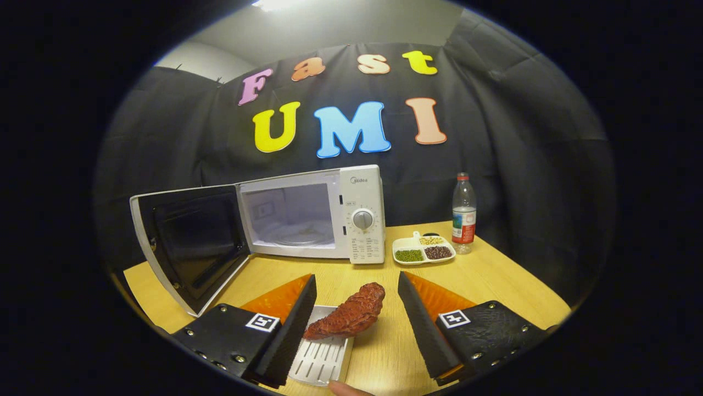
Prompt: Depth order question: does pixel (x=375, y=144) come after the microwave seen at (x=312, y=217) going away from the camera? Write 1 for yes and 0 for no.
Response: 1

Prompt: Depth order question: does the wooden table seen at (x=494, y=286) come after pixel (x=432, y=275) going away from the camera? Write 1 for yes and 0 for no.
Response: 0

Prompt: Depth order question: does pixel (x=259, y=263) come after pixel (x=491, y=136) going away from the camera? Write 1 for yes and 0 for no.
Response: 0

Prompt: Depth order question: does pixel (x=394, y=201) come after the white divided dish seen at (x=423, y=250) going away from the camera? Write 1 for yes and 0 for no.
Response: 1

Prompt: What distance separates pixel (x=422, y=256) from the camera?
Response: 36.0 cm.

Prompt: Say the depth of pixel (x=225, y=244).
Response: 35.0 cm.

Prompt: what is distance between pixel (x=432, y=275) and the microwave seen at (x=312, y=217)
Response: 28.5 cm.

